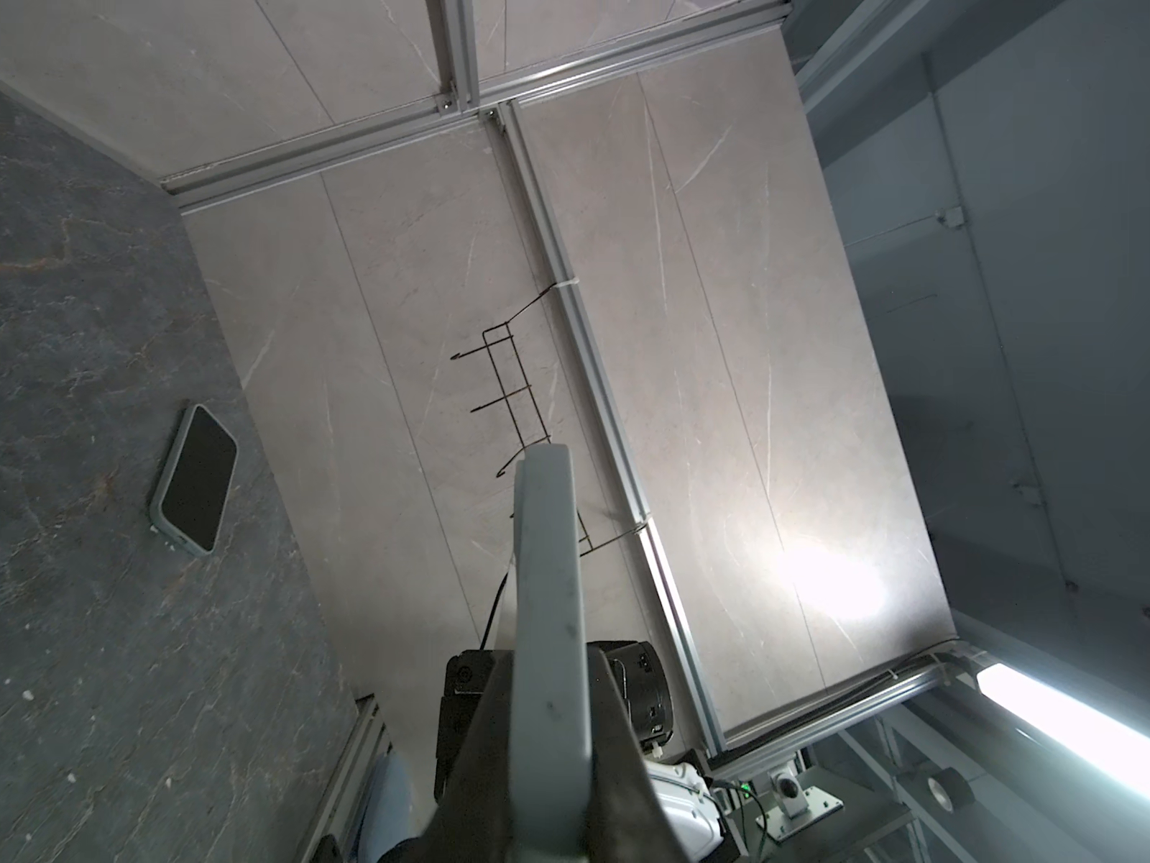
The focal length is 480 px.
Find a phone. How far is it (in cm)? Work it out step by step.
Pixel: (195, 480)
Endpoints: (163, 471), (229, 487)
Apparent span = √((229 - 163)² + (487 - 471)²) = 68 px
Actual span ≈ 7.3 cm
Distance = focal length · actual span / apparent span = 480 · 7.3 / 68 = 51.5 cm
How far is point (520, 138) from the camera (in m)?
0.713
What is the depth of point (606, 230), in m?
0.756
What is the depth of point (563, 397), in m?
0.751
